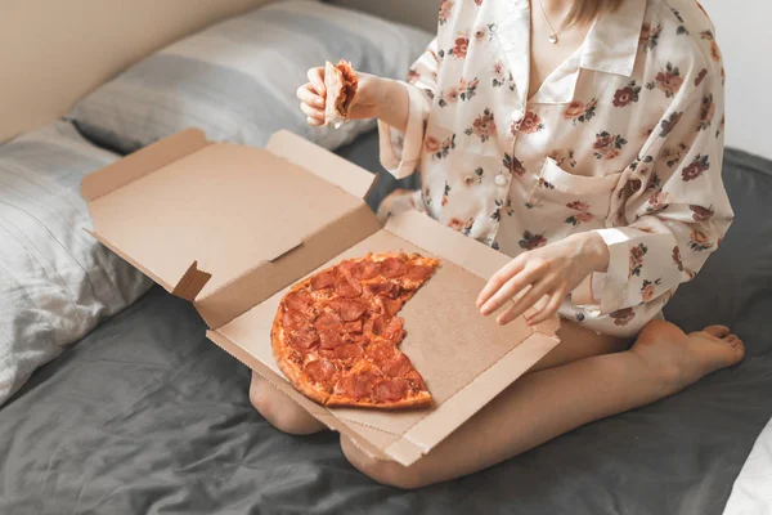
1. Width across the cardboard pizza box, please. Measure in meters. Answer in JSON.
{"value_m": 0.32}
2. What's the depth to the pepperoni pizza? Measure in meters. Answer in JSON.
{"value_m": 1.51}
